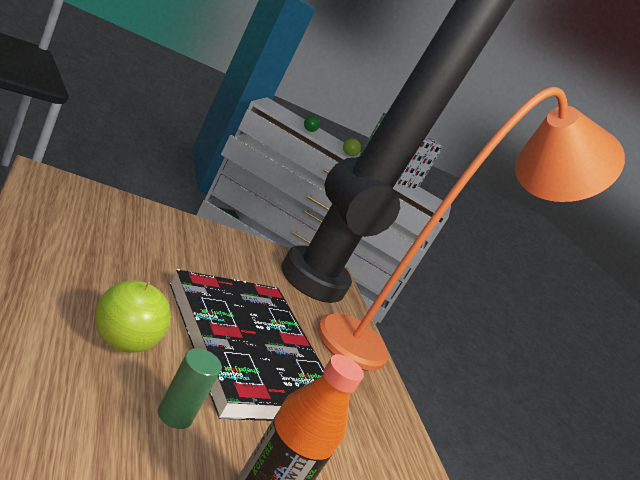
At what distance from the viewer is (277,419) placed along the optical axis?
531mm

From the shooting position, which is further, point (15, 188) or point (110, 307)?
point (15, 188)

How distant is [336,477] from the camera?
0.68 metres

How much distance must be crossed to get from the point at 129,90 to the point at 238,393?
3344mm

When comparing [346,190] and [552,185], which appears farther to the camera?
[346,190]

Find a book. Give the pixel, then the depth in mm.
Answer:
(246, 343), 769 mm

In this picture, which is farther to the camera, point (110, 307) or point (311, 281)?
point (311, 281)

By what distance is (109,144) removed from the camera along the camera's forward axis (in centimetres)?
293.2

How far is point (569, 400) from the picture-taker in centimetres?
298.3

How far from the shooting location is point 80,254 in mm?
803

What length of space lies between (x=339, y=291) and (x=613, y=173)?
428 millimetres

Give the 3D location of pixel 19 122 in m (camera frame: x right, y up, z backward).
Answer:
(-1.058, 0.414, -2.265)

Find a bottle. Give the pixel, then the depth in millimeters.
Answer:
(306, 426), 510 millimeters

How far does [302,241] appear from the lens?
268.1cm

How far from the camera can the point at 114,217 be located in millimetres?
921

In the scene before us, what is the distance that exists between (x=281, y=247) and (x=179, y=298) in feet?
1.05

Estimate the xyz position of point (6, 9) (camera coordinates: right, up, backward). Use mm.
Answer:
(-1889, 1389, -3876)

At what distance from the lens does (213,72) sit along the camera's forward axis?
503.4 cm

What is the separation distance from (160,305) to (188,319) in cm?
11.0
